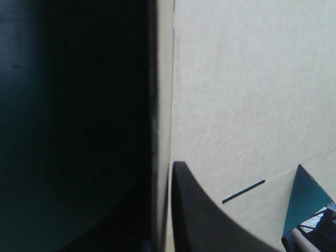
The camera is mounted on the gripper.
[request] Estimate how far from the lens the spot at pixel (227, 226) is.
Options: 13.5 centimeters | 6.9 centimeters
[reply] 6.9 centimeters
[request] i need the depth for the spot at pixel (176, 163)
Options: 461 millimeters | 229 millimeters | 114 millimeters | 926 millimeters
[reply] 114 millimeters
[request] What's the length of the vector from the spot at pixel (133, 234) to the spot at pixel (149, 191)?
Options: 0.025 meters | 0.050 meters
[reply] 0.025 meters
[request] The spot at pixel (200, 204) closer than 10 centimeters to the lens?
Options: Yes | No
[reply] Yes
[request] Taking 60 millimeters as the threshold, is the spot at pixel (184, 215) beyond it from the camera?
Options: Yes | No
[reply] Yes
